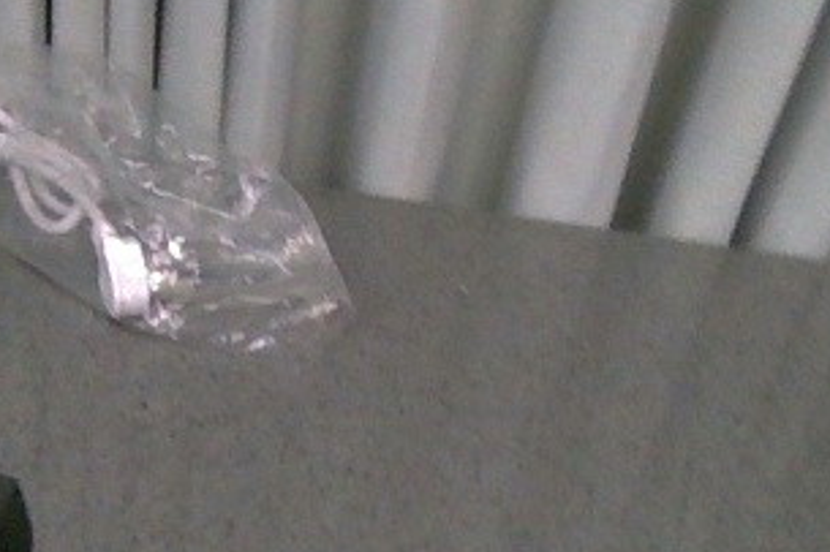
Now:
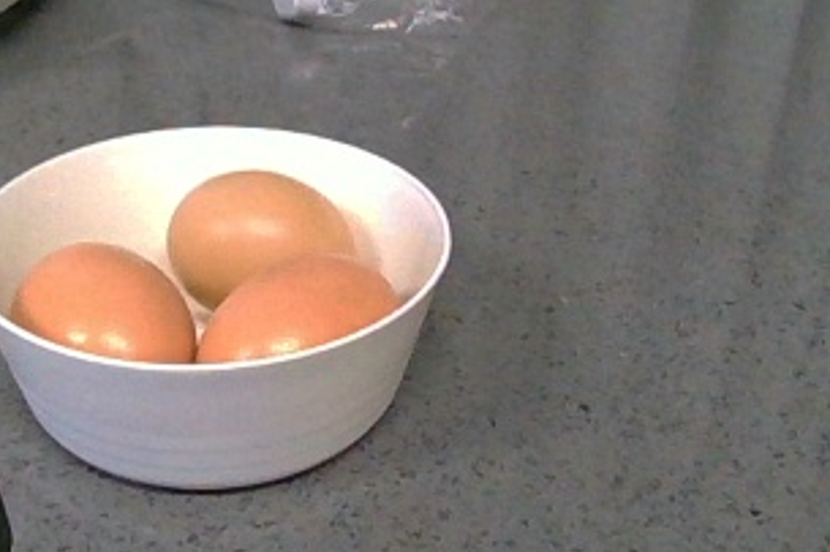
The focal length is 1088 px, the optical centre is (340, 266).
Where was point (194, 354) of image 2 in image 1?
out of view
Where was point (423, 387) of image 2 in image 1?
out of view
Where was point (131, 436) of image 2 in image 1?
out of view
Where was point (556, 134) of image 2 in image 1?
out of view
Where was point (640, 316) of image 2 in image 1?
out of view
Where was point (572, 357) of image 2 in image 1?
out of view
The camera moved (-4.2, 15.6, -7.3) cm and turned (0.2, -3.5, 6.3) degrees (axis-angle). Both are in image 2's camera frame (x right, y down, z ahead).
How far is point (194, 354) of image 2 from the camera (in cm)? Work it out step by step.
In image 1: out of view, so can't triangulate
Depth by eye: about 25.6 cm
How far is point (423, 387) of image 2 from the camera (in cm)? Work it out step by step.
In image 1: out of view, so can't triangulate
Depth by eye: about 29.0 cm
